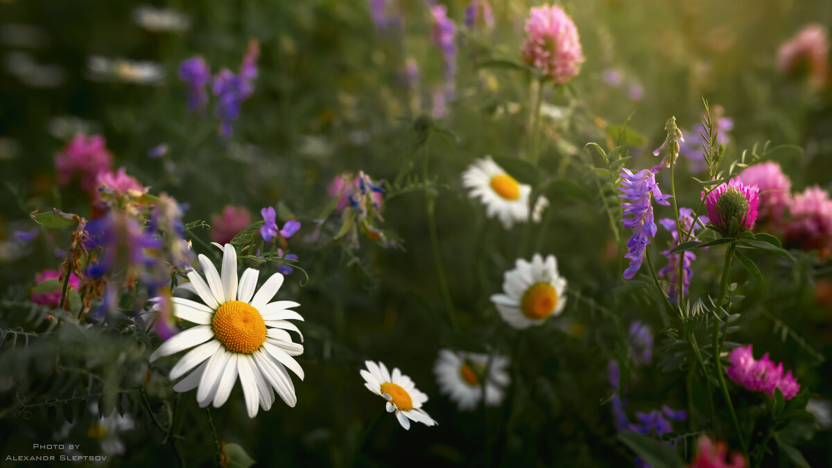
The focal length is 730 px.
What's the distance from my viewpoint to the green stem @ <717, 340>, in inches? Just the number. 8.8
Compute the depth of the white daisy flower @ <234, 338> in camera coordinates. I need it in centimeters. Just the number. 20.8
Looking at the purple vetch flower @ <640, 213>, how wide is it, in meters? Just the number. 0.013
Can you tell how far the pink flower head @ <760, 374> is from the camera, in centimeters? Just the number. 25.1
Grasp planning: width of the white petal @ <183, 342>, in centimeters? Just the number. 0.5
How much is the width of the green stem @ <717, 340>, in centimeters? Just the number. 0.2
